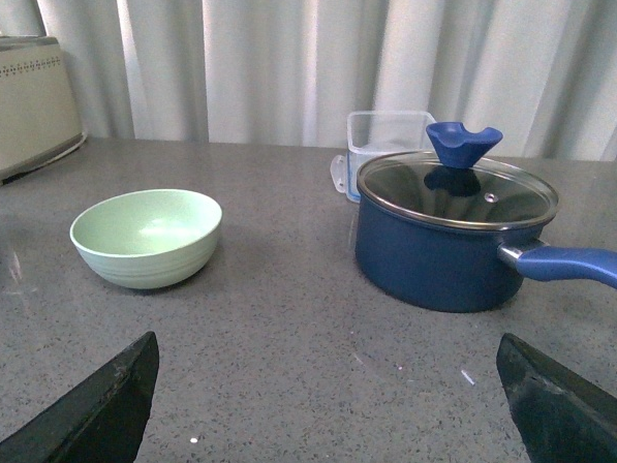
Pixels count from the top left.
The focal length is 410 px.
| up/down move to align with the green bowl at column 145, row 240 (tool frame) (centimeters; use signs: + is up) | -14 |
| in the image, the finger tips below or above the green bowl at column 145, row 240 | below |
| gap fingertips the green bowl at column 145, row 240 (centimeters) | 37 |
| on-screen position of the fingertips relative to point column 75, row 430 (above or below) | above |
